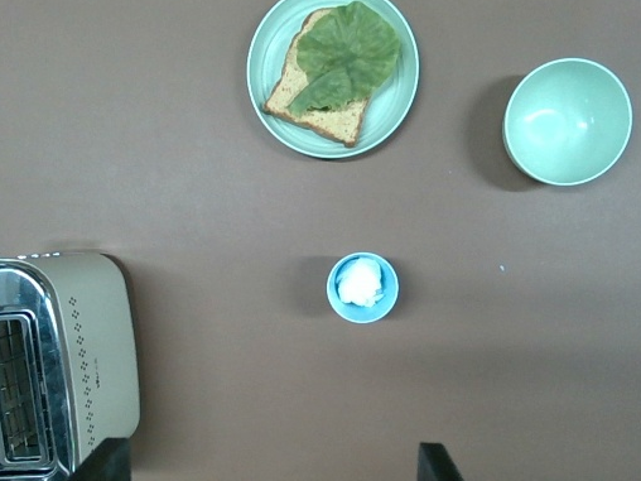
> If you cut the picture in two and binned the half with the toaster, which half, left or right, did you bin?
Left
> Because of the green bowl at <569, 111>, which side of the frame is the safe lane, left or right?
Left
